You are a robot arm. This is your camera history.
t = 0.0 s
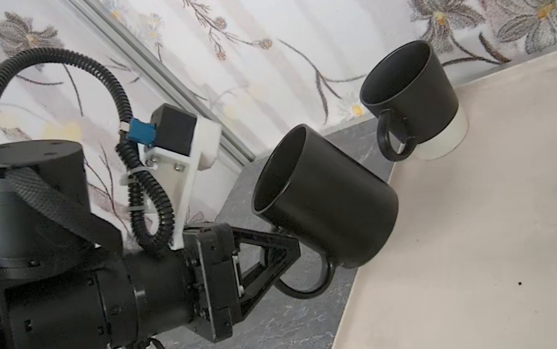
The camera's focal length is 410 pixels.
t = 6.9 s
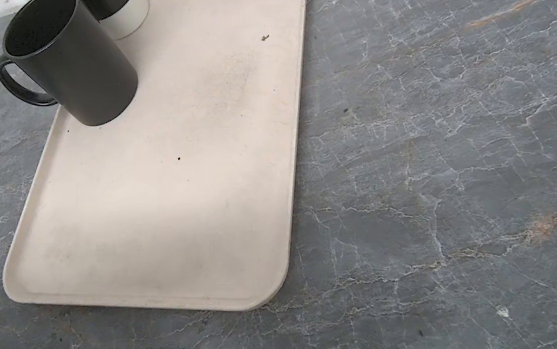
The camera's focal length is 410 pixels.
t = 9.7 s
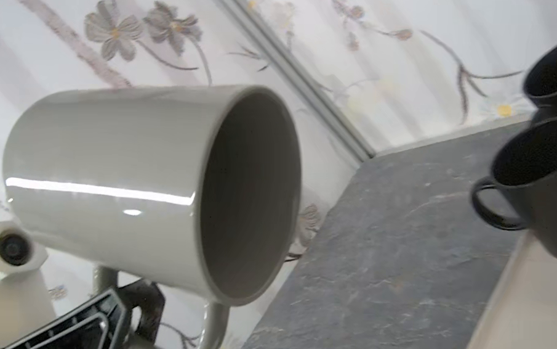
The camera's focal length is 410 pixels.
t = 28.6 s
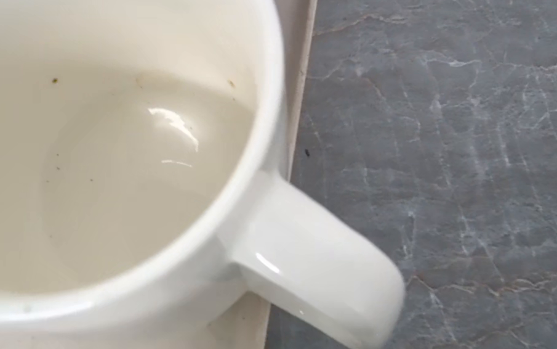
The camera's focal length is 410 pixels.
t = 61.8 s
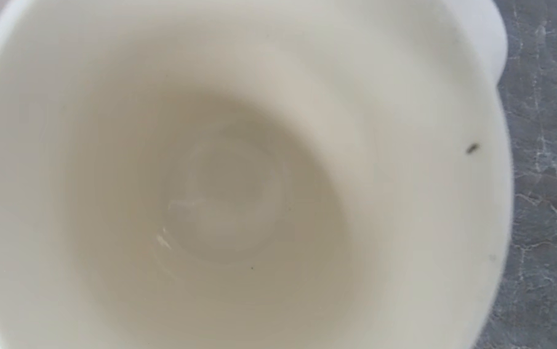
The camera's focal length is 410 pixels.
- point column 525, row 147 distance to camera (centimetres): 18.9
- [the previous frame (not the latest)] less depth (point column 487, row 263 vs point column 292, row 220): point column 292, row 220
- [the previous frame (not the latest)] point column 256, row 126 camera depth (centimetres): 7.0
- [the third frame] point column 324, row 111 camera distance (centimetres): 89.5
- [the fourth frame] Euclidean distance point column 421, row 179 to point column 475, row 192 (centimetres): 2.3
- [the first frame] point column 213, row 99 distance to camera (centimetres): 86.0
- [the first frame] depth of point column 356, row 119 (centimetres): 73.2
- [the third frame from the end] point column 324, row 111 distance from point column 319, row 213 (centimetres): 19.9
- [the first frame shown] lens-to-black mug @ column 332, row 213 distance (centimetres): 32.2
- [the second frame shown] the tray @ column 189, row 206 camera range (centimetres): 34.8
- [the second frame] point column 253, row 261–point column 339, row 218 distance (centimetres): 7.0
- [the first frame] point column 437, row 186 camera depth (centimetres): 47.0
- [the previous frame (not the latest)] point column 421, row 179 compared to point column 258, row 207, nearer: point column 258, row 207
